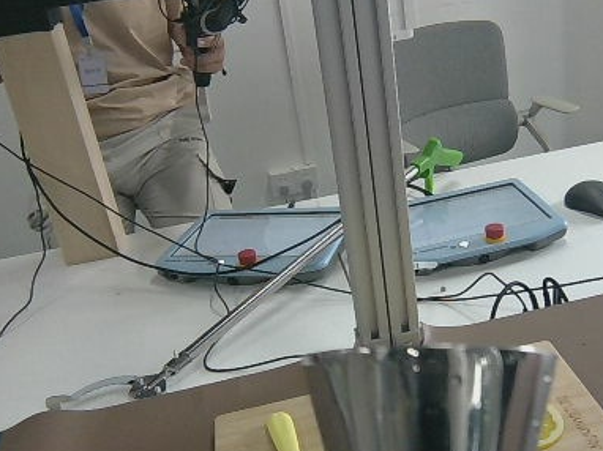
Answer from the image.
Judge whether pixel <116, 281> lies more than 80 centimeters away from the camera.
Yes.
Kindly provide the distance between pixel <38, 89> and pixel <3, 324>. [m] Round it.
0.37
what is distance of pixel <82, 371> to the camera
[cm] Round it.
101
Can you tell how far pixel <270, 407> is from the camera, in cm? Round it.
68
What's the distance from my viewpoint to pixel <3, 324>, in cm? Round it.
118
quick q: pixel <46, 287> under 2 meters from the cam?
Yes.
